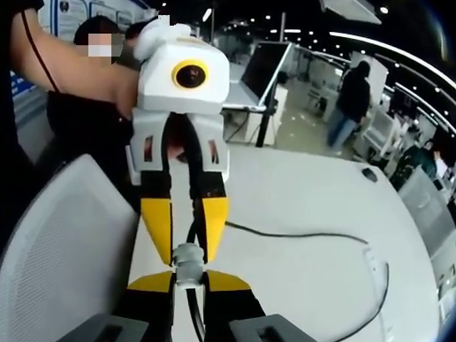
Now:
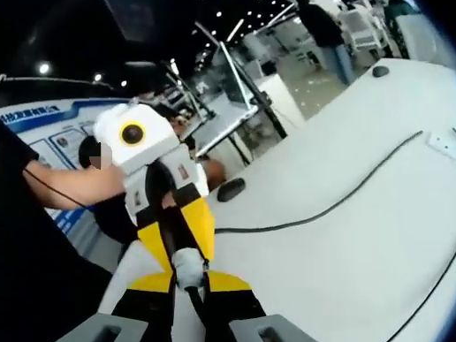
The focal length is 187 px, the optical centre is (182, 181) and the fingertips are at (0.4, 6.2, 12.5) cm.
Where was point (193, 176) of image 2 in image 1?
[223, 164]
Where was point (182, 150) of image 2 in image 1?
[218, 123]
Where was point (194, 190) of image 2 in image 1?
[220, 182]
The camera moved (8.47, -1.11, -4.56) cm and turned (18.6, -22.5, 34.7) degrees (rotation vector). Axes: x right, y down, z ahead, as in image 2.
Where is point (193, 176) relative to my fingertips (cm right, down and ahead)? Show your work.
In image 1: (223, 164)
Lens distortion: small
With the camera's turn undone = (223, 164) rotated by (-18.6, 22.5, -34.7) degrees = (306, 176)
Shift in x = 306 − 193 = 113 px
Pixels from centre = 306 − 182 = 124 px
Depth = (focal length × move right − pixels from centre × move ahead) ÷ shift = (187 × 8.47 − 124 × (-4.56)) ÷ 113 = (1583.89 − (-565.44)) ÷ 113 = 2149.33 ÷ 113 = 19.0 cm
Right of the camera = (x − centre x) × depth ÷ focal length = (193 − 182) × 19.0 ÷ 187 = 1.1 cm
Down from the camera = (y − centre y) × depth ÷ focal length = (176 − 181) × 19.0 ÷ 187 = -0.5 cm
From the fingertips = (right, down, depth) − fingertips = (1.1, -0.5, 19.0) − (0.4, 6.2, 12.5) = (0.7, -6.7, 6.5) cm
Would the fingertips close on that exact spot? no
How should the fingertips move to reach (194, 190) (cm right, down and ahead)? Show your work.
In image 1: (220, 182)
Lens distortion: small
With the camera's turn undone = (220, 182) rotated by (-18.6, 22.5, -34.7) degrees = (319, 195)
Shift in x = 319 − 194 = 125 px
Pixels from centre = 319 − 182 = 137 px
Depth = (focal length × move right − pixels from centre × move ahead) ÷ shift = (187 × 8.47 − 137 × (-4.56)) ÷ 125 = (1583.89 − (-624.72)) ÷ 125 = 2208.61 ÷ 125 = 17.7 cm
Right of the camera = (x − centre x) × depth ÷ focal length = (194 − 182) × 17.7 ÷ 187 = 1.1 cm
Down from the camera = (y − centre y) × depth ÷ focal length = (190 − 181) × 17.7 ÷ 187 = 0.9 cm
From the fingertips = (right, down, depth) − fingertips = (1.1, 0.9, 17.7) − (0.4, 6.2, 12.5) = (0.7, -5.3, 5.2) cm
Would the fingertips close on that exact spot? no
